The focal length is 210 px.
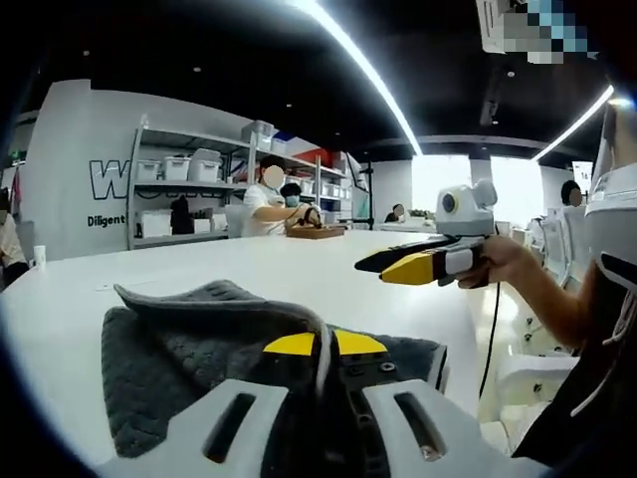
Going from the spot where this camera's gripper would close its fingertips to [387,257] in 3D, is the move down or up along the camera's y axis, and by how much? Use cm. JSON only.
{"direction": "up", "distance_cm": 2.8}

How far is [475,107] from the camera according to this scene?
2505 millimetres

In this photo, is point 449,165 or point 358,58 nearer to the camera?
point 358,58

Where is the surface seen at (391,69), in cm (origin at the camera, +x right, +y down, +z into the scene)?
(96.2, -234.4, 210.8)

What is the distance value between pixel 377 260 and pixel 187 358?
0.746 feet

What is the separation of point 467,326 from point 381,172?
5.93 meters

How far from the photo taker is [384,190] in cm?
559.9

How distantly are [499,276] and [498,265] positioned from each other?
0.01 meters

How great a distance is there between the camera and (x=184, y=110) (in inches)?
79.22

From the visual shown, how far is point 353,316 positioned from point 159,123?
8.173 feet

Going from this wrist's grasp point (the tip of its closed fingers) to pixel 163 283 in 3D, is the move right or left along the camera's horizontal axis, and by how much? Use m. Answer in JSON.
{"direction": "left", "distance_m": 0.311}

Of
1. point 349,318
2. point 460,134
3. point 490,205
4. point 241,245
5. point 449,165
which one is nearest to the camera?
point 490,205

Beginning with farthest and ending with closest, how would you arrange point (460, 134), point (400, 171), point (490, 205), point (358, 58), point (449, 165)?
1. point (400, 171)
2. point (449, 165)
3. point (460, 134)
4. point (358, 58)
5. point (490, 205)

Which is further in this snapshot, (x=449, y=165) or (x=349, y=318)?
(x=449, y=165)

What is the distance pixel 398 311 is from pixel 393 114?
3859mm

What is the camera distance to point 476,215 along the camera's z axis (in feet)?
0.67

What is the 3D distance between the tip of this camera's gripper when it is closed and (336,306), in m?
0.20

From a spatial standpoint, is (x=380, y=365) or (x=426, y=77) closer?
(x=380, y=365)

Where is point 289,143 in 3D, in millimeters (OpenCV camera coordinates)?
(-521, -1490, 3071)

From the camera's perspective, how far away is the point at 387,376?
6.1 centimetres

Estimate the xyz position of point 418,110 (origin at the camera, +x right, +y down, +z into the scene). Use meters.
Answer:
(1.759, -2.345, 3.045)

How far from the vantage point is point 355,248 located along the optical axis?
0.94 meters

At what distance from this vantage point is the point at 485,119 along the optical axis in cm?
278.6

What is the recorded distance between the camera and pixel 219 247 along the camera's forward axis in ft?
2.76

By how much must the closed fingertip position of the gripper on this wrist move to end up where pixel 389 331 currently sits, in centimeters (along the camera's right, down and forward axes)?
(8.6, 6.5, 11.1)

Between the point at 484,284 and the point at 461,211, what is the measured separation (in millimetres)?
105

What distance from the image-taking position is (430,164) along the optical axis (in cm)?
485.7
